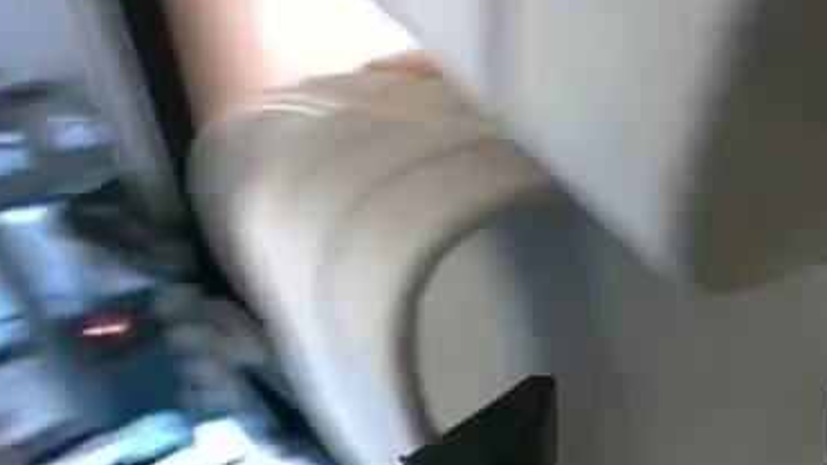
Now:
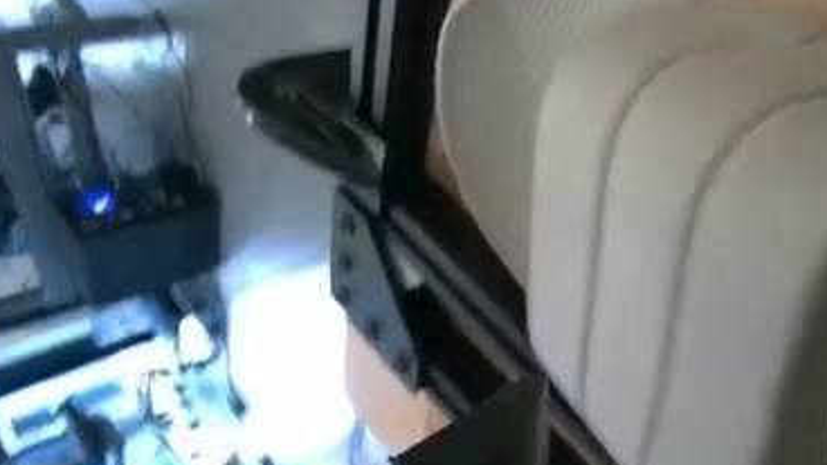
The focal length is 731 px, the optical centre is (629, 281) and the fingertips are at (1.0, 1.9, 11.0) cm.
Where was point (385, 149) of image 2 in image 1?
[178, 249]
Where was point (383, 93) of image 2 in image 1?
[162, 201]
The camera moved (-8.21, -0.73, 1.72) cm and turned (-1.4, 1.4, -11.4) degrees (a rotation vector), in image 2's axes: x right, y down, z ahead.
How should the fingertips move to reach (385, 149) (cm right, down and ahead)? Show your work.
Match in image 1: (178, 249)
Lens distortion: small
Corrected for the turn = (178, 249) rotated by (1.4, -1.4, 11.4) degrees = (169, 139)
Shift in x = 169 - 385 = -216 px
Pixels from centre = 169 - 629 = -460 px
Depth = (focal length * move right - pixels from centre * move ahead) / shift = (731 * (-8.21) - (-460) * 1.72) / (-216) = (-6001.51 - (-791.2)) / (-216) = -5210.31 / (-216) = 24.1 cm
Right of the camera = (x - centre x) * depth / focal length = (385 - 629) * 24.1 / 731 = -8.0 cm
Down from the camera = (y - centre y) * depth / focal length = (149 - 281) * 24.1 / 731 = -4.4 cm
Offset = (right, down, depth) - fingertips = (-8.0, -4.4, 24.1) - (1.0, 1.9, 11.0) = (-9.0, -6.3, 13.1) cm
Would closing now pinch that exact spot? no
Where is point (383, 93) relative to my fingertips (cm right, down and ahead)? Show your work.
Match in image 1: (162, 201)
Lens distortion: small
Corrected for the turn = (162, 201) rotated by (1.4, -1.4, 11.4) degrees = (162, 87)
Shift in x = 162 - 383 = -221 px
Pixels from centre = 162 - 629 = -467 px
Depth = (focal length * move right - pixels from centre * move ahead) / shift = (731 * (-8.21) - (-467) * 1.72) / (-221) = (-6001.51 - (-803.24)) / (-221) = -5198.27 / (-221) = 23.5 cm
Right of the camera = (x - centre x) * depth / focal length = (383 - 629) * 23.5 / 731 = -7.9 cm
Down from the camera = (y - centre y) * depth / focal length = (93 - 281) * 23.5 / 731 = -6.0 cm
Offset = (right, down, depth) - fingertips = (-7.9, -6.0, 23.5) - (1.0, 1.9, 11.0) = (-8.9, -7.9, 12.5) cm
Would closing now pinch that exact spot? no
